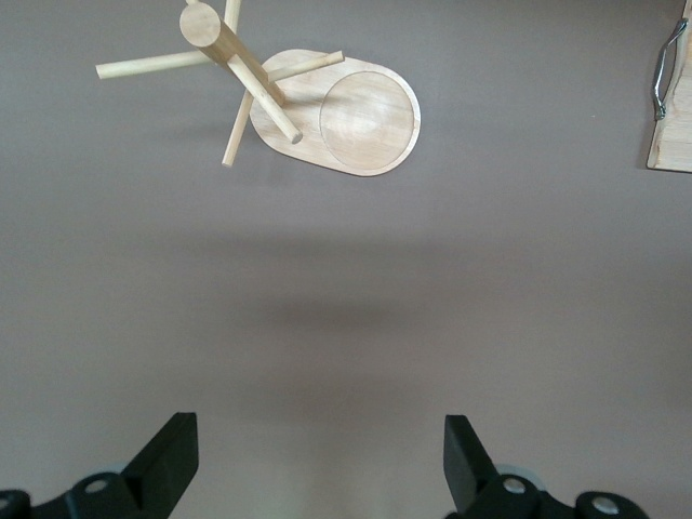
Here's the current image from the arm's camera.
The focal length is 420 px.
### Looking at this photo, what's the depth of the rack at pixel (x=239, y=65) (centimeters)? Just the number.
28.7

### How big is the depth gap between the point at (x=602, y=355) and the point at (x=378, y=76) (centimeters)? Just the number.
10.2

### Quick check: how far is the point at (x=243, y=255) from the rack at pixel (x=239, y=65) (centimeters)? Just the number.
32.0

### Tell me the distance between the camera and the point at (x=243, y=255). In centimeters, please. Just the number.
57.3

